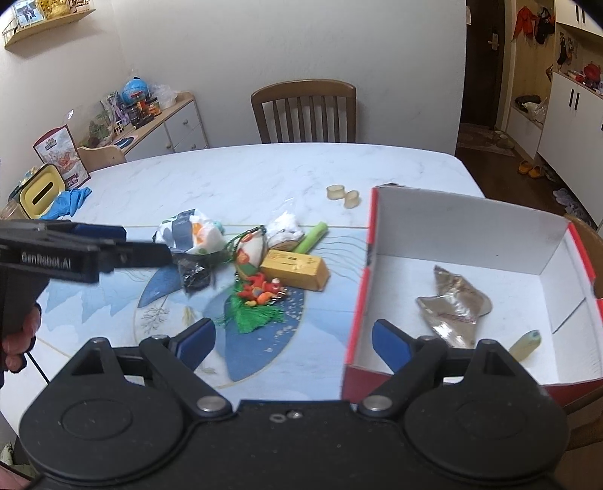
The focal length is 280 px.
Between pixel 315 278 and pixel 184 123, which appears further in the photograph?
pixel 184 123

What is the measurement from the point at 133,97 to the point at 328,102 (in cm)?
90.7

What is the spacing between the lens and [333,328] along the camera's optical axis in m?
0.31

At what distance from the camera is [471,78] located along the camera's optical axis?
191.2 centimetres

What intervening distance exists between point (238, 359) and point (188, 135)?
1.18m

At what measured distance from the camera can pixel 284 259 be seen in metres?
0.34

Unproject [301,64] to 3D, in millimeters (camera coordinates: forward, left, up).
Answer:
(1001, -23, 831)

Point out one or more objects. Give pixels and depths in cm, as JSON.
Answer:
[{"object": "wooden chair", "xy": [303, 109], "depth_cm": 113.2}, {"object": "blue glove", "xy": [69, 201], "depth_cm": 59.6}, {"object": "crumpled silver wrapper", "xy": [452, 305], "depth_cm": 25.5}, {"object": "white marble table", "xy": [241, 176], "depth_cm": 55.7}, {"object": "small pale-green tube", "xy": [525, 345], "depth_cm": 22.4}, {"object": "red-and-white box", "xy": [467, 234], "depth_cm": 30.1}]

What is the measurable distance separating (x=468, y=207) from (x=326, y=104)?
1.02 meters

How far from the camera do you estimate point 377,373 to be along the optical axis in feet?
0.55

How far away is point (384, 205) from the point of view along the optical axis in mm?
309

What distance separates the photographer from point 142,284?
38.7 cm

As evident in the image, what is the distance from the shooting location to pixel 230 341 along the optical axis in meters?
0.31

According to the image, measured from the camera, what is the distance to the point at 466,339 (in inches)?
9.56

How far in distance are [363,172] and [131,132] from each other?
95.7cm

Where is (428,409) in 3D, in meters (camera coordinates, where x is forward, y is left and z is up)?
(0.051, -0.029, -0.034)

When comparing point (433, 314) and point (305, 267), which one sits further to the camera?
point (305, 267)

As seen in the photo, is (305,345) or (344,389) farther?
(305,345)
